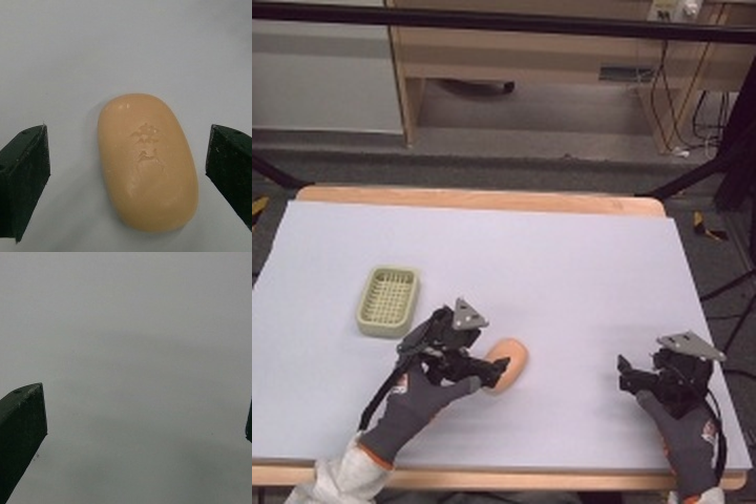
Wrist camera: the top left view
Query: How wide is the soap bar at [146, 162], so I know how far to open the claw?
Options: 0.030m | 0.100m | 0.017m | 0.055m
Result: 0.055m
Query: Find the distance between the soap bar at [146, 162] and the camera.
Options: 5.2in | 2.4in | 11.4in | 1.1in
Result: 5.2in
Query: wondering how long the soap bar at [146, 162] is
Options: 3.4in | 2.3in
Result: 3.4in
